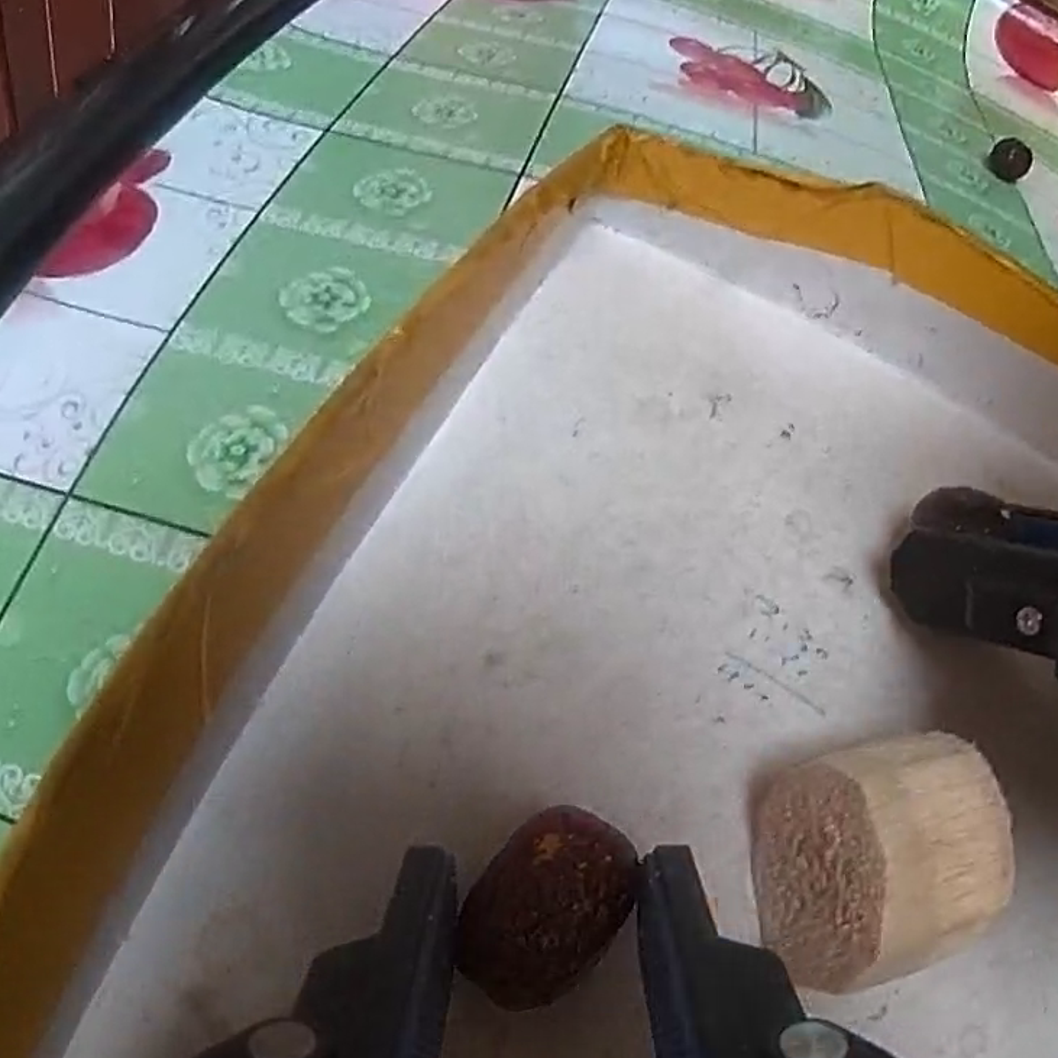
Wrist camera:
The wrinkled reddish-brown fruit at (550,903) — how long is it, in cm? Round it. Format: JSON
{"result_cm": 3}
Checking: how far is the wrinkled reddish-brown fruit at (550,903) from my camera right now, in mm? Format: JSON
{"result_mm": 117}
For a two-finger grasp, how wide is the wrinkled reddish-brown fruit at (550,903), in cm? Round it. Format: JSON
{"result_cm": 2}
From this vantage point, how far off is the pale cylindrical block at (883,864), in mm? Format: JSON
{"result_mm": 114}
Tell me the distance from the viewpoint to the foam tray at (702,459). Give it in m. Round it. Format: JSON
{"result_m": 0.18}
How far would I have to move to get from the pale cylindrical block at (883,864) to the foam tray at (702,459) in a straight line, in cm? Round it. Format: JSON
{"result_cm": 10}
